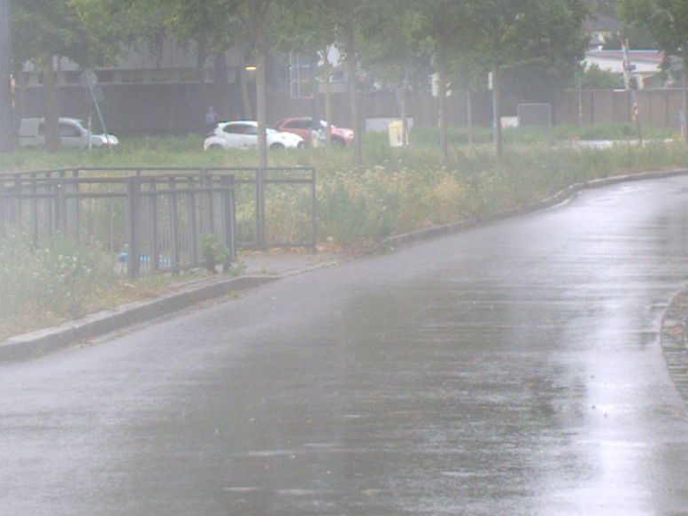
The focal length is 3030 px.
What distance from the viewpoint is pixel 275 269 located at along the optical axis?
29235 mm

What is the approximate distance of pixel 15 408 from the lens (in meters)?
15.8

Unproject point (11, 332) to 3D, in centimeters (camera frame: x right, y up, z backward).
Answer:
(-221, -49, -2010)

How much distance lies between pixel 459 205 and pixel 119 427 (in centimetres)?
2455

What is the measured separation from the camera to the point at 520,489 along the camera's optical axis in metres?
12.7

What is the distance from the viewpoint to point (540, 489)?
1280 cm

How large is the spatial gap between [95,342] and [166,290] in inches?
131

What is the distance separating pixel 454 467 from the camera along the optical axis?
13.2 metres

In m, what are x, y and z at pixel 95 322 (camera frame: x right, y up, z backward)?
(-1.75, -0.46, -21.38)

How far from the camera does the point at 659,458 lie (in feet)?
44.6

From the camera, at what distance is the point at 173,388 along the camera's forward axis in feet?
58.2

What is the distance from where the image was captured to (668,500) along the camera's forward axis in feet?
40.1

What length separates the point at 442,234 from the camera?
120 ft

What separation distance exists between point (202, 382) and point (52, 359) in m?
1.52

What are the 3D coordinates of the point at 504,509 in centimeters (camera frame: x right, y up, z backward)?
(62, -97, -1184)
